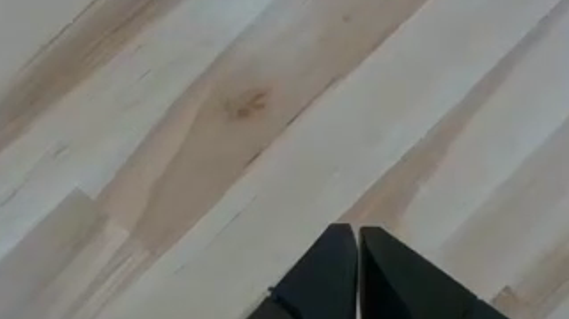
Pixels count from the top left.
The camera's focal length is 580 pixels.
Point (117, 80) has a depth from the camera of eight inches.
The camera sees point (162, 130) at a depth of nine inches.
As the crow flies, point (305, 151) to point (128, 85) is three inches.
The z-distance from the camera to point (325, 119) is nine inches.
